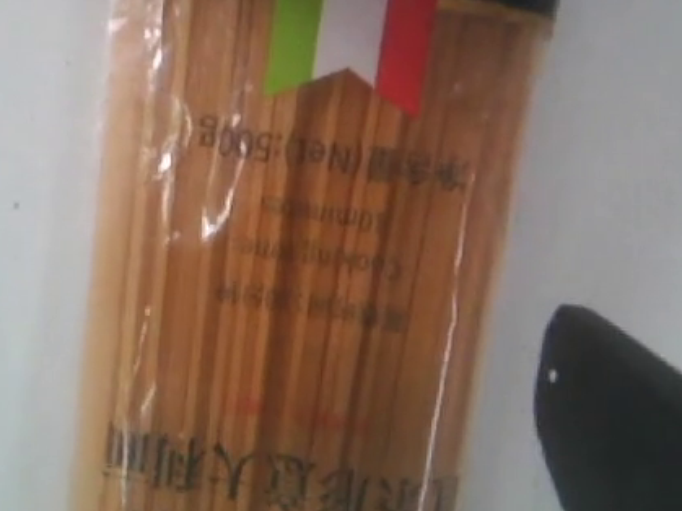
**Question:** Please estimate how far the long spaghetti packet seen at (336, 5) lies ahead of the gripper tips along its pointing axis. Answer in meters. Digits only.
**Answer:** 0.047

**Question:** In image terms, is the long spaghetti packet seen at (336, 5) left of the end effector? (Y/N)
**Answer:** N

